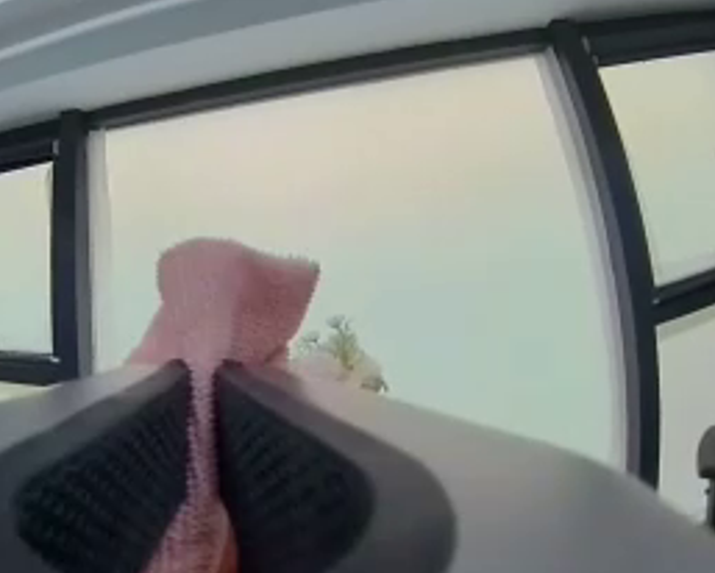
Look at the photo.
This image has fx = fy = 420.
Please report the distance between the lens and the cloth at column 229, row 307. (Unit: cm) approximately 11.1 centimetres
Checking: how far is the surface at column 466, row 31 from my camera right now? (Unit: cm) approximately 118.3 centimetres
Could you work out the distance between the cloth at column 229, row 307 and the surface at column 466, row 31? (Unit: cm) approximately 137.1 centimetres
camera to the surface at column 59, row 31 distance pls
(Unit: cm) approximately 87.3 centimetres
